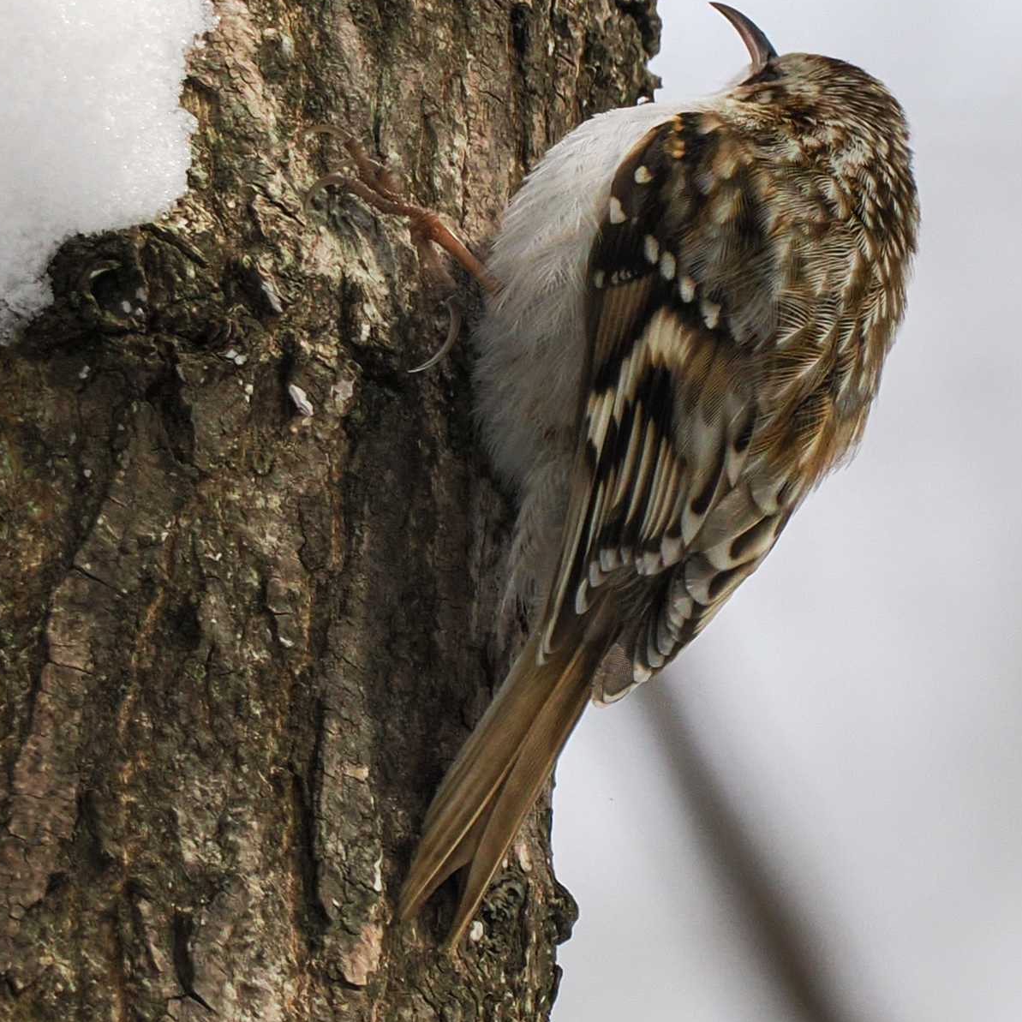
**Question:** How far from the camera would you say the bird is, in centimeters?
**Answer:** 28.0 cm

